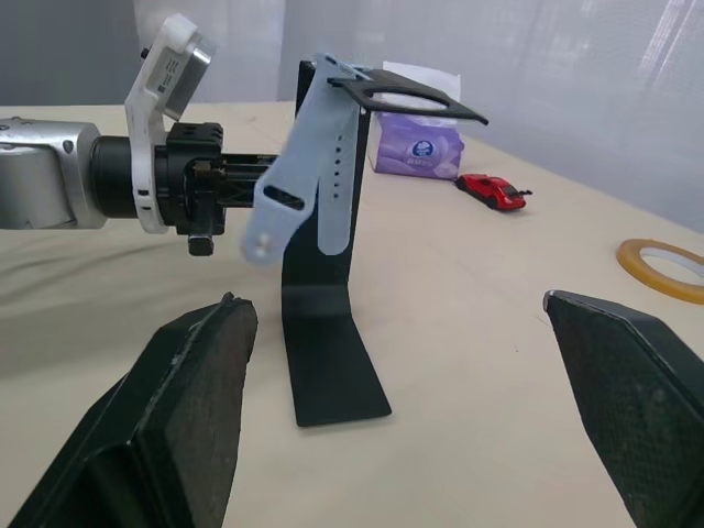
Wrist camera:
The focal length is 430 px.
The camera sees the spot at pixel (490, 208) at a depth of 54 cm.
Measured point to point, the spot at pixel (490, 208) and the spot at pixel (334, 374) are 36 cm apart.
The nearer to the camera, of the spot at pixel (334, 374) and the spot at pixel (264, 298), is the spot at pixel (334, 374).
